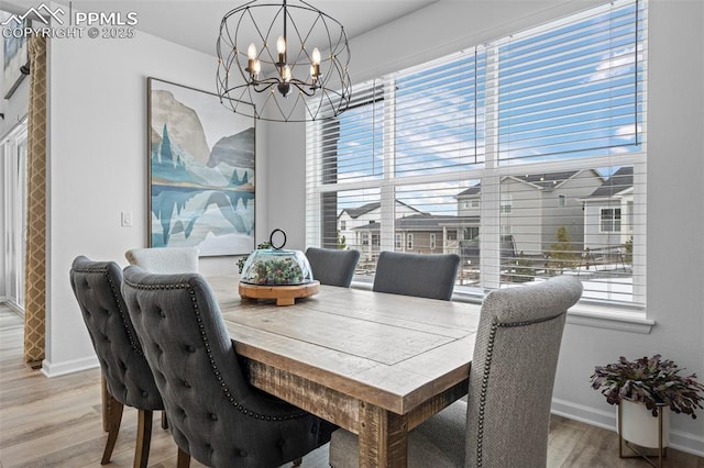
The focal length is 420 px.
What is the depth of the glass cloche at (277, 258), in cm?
200.2
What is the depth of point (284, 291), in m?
1.942
